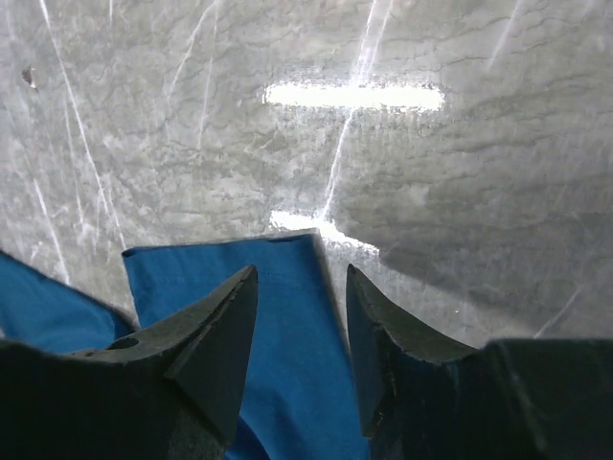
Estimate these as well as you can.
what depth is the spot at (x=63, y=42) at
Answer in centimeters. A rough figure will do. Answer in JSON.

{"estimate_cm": 23}

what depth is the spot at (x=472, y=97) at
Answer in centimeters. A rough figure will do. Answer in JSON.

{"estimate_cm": 12}

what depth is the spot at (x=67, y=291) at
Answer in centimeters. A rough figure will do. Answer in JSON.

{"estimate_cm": 34}

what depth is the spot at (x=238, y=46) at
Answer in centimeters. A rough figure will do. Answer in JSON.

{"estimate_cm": 16}

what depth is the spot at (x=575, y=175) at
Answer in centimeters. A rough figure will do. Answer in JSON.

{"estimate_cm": 11}

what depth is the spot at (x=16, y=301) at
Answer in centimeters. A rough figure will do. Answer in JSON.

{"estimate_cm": 42}

